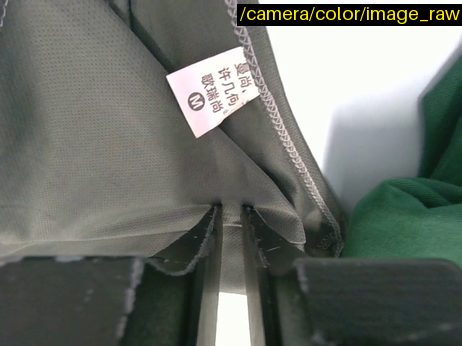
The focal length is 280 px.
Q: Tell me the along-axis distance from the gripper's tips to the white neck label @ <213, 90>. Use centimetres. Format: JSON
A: {"result_cm": 1.1}
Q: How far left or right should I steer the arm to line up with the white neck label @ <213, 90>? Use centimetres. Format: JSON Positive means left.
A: {"left_cm": 0.7}
